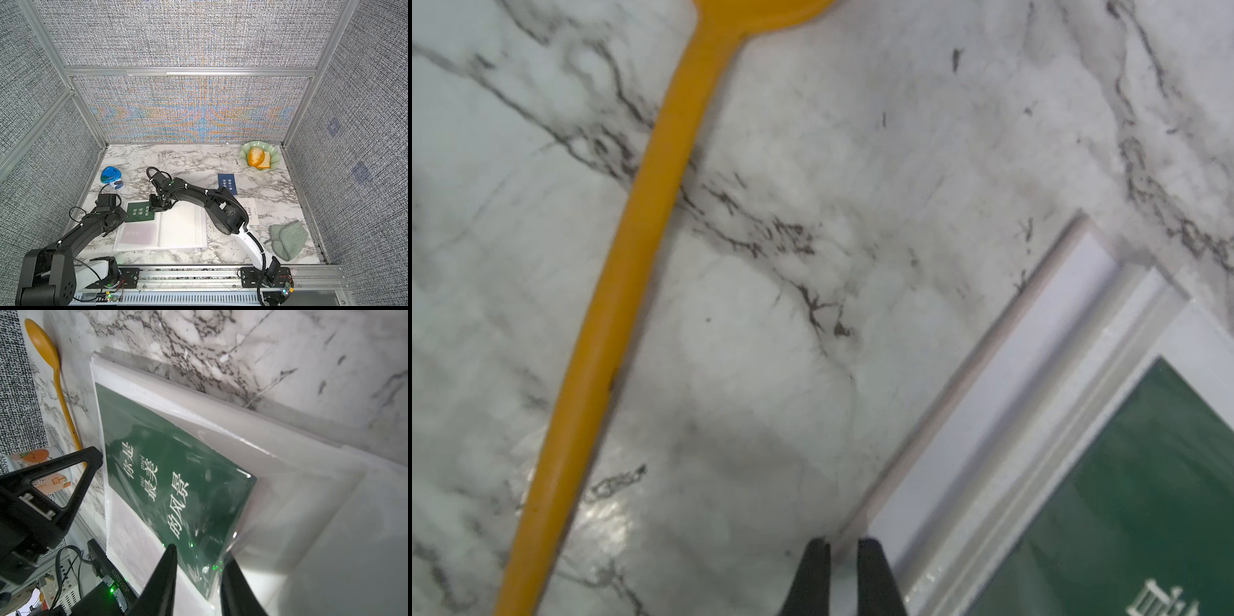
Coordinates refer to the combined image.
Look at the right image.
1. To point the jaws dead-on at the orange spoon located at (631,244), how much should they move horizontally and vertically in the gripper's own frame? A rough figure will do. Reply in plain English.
Jog 37mm left and 61mm up.
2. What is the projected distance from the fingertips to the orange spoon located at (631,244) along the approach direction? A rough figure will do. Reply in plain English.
14mm.
